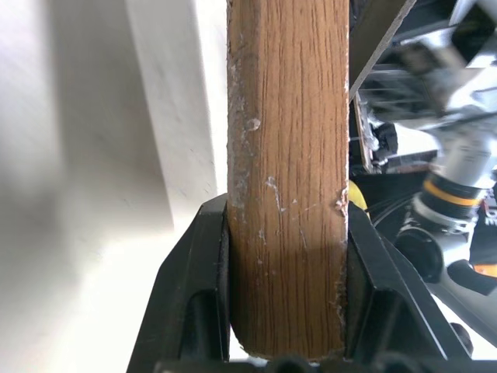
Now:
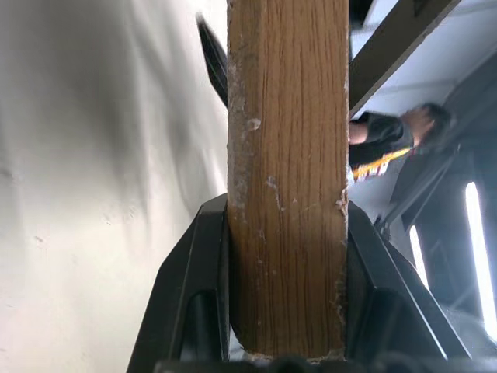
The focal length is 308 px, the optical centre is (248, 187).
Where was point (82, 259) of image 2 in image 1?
[167, 235]
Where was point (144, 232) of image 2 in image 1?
hidden
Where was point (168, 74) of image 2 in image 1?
hidden
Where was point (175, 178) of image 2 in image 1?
hidden
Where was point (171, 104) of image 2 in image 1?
hidden
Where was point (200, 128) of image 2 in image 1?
hidden
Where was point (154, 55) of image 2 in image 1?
hidden
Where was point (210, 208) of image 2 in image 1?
on the gripper
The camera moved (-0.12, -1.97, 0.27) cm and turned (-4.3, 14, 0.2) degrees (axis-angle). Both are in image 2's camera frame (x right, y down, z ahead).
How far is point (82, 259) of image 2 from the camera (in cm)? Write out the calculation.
Same point in image 1: (167, 235)
Lens distortion: small
Corrected for the turn = (167, 235) rotated by (4.3, -14, -0.2) degrees = (81, 216)
Disparity in y = 216 - 259 = -43 px
Pixels from centre = 216 - 187 = 29 px
Depth = (focal length × move down - pixels from centre × move ahead) / disparity = (308 × (-1.97) - 29 × 0.27) / (-43) = (-606.76 - 7.83) / (-43) = -614.59 / (-43) = 14.3 cm
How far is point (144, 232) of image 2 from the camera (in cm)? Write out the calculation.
Same point in image 1: hidden, so can't triangulate
Estimated depth ≈ 18.8 cm
